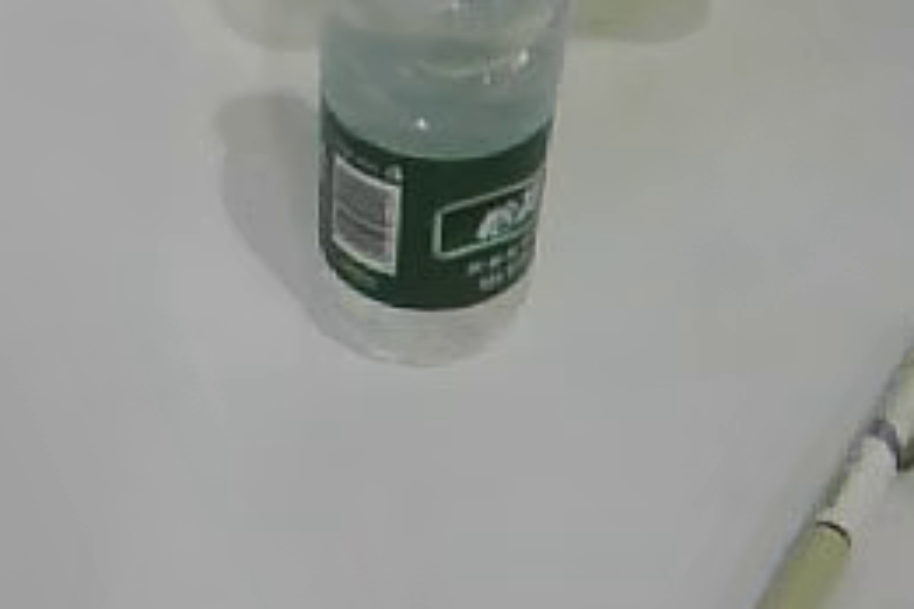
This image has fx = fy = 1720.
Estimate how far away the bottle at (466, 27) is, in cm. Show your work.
Real span: about 5.4 cm
Edge pixels: (330, 8), (562, 41)
Span in the image = sqrt((562 - 330)^2 + (41 - 8)^2) = 234 px
Depth = focal length * real span / span in the image = 1720 * 5.4 / 234 = 39.7 cm
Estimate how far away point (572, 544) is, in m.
0.43
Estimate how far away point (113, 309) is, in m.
0.47
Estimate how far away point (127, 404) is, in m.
0.45
